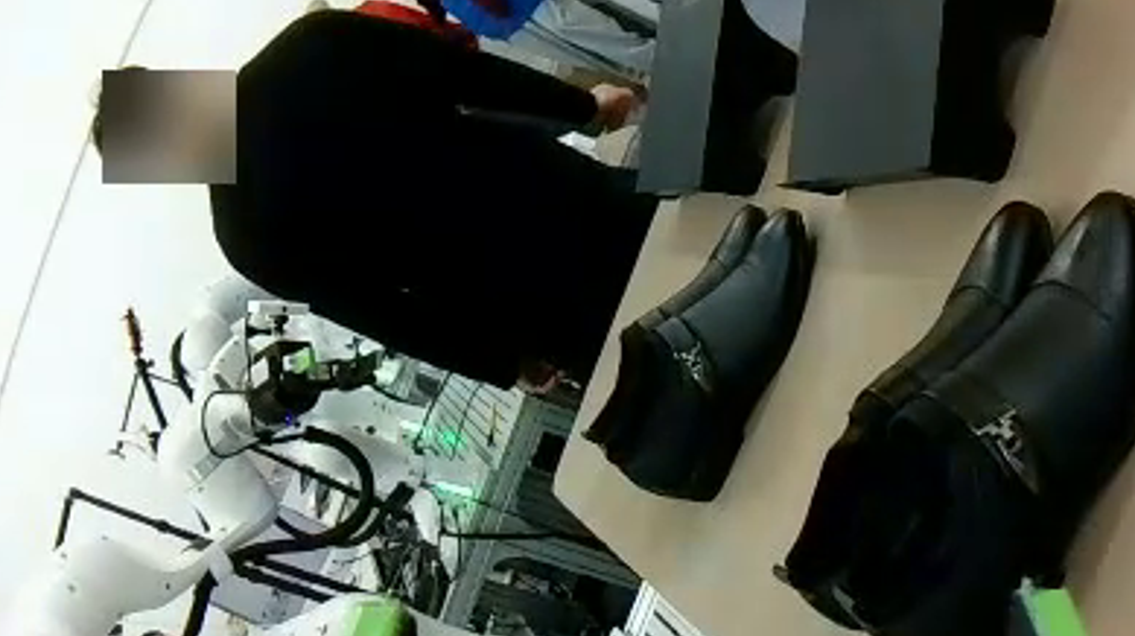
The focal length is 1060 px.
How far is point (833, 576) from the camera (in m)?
0.552
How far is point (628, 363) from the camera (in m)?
0.946
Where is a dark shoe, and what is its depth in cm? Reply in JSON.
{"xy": [707, 366], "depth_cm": 87.8}
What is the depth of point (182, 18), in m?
5.099
